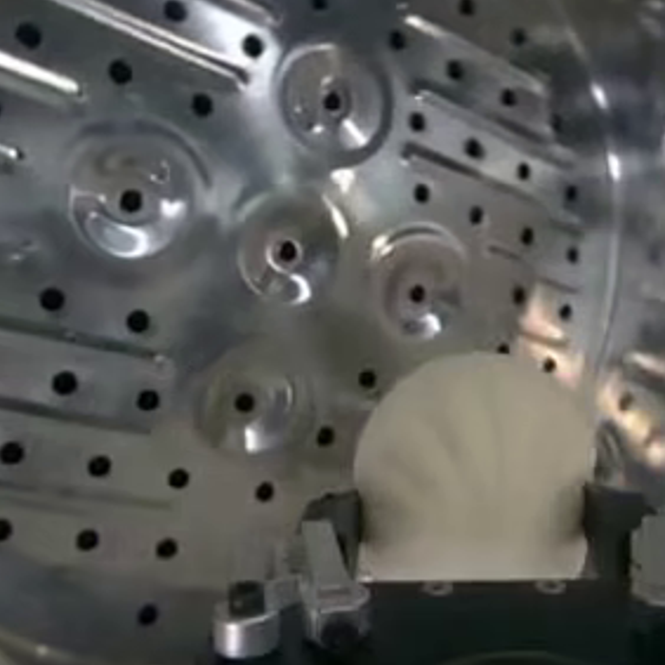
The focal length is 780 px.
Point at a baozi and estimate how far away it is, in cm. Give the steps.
Position in the image: (470, 465)
Edge pixels: (354, 465), (593, 465)
Size in pixels = 593 - 354 = 239 px
Real size ≈ 7.1 cm
Distance from the camera = focal length * real size / size in pixels = 780 * 7.1 / 239 = 23.2 cm
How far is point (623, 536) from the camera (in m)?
0.201
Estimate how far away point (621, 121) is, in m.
0.297
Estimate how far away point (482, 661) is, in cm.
13.3
